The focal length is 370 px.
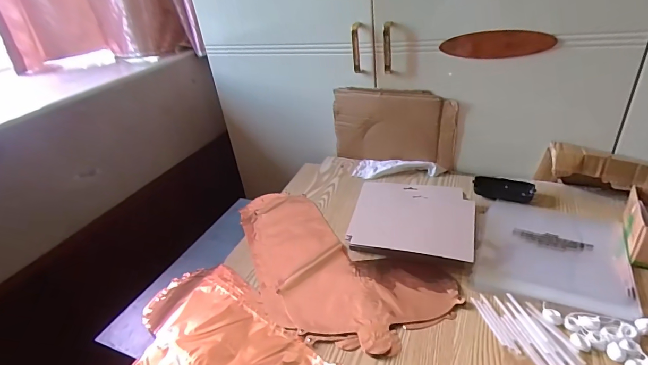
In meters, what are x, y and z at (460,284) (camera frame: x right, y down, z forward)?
(0.210, 0.157, 0.569)

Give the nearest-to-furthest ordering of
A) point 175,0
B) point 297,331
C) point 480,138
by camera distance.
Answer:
point 297,331
point 480,138
point 175,0

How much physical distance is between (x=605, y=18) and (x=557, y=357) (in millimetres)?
556

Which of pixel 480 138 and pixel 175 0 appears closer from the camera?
pixel 480 138

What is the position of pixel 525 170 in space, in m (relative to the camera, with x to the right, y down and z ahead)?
(0.431, -0.026, 0.791)

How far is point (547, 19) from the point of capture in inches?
26.50

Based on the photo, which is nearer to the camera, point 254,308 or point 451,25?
point 254,308

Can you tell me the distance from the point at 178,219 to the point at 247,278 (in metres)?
0.730

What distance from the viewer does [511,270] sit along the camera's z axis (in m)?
0.578

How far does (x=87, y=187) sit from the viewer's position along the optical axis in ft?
3.094

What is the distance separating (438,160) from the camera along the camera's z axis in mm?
852

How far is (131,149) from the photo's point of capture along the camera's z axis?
1096mm

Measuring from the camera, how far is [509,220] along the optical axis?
26.05 inches

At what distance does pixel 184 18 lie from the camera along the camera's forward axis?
1.152 metres

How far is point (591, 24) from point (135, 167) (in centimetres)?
116.1

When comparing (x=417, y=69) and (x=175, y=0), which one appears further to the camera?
(x=175, y=0)

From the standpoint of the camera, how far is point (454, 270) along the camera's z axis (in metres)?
0.593

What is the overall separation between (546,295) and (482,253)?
0.353 feet

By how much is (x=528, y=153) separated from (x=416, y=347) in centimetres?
50.0

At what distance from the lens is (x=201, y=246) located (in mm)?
766

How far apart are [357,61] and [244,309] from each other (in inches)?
21.60

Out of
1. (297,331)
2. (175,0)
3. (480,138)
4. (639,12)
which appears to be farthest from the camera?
(175,0)

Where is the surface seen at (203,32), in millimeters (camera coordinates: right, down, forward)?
(-331, -413, 1014)
